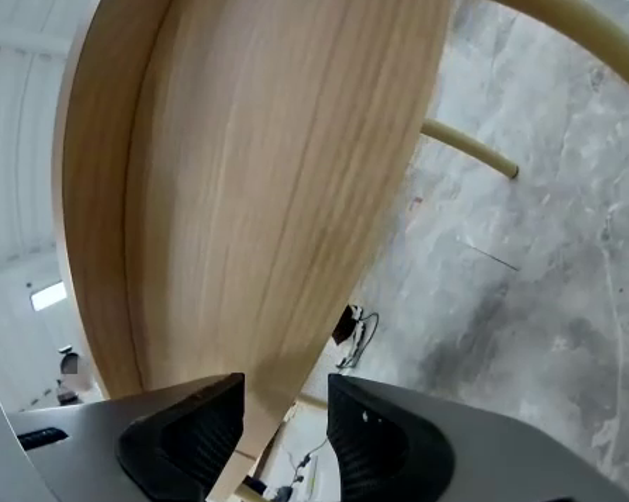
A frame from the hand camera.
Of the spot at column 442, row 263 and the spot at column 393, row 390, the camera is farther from the spot at column 442, row 263.
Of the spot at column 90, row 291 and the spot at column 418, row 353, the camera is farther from the spot at column 418, row 353.
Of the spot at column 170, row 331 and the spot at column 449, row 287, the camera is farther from the spot at column 449, row 287.
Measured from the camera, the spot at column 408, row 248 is 84.6cm away.
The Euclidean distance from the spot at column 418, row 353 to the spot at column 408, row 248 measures 46.1cm.
